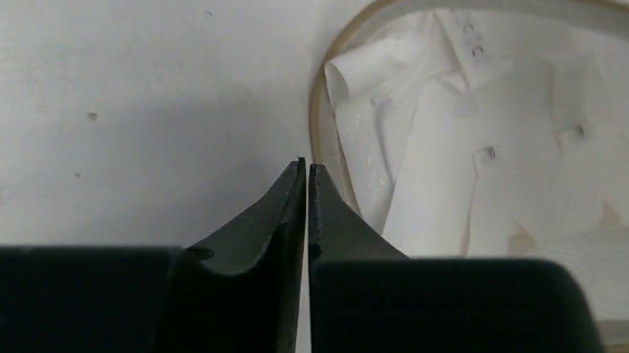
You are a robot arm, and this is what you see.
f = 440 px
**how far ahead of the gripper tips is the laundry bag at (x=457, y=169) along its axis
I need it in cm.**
approx. 6.4 cm

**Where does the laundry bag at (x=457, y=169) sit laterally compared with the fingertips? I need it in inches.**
right 3.3 in

